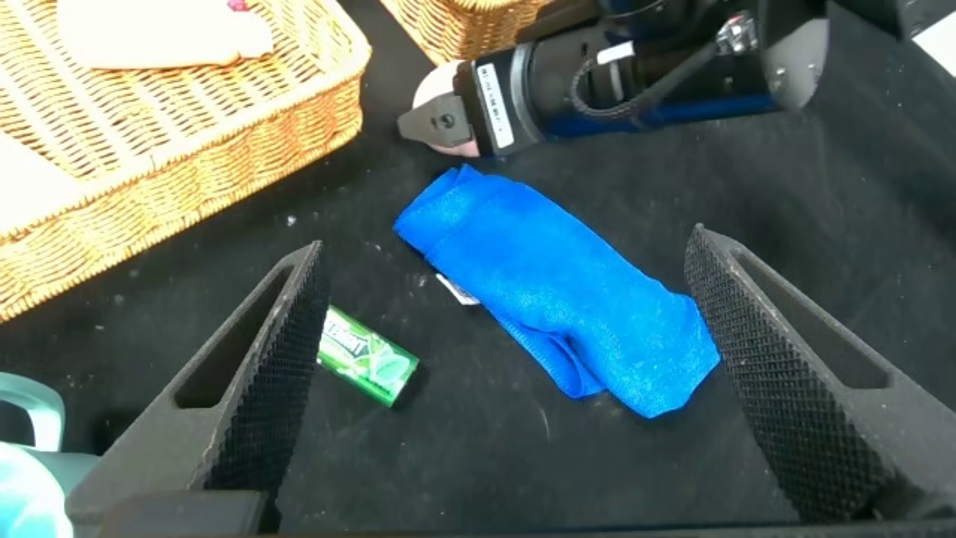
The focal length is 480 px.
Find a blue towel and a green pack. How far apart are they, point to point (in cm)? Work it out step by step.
Blue towel: pixel (616, 335), depth ≈ 26.6 cm
Green pack: pixel (360, 356), depth ≈ 26.6 cm
Difference in the image plane ≈ 14.1 cm
Depth difference = 26.6 − 26.6 = 0.0 cm
Total distance = √(difference in the image plane² + depth difference²) = √(14.1² + 0.0²) = 14.1 cm
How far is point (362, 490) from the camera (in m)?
0.255
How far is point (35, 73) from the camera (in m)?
0.300
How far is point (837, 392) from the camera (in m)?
0.075
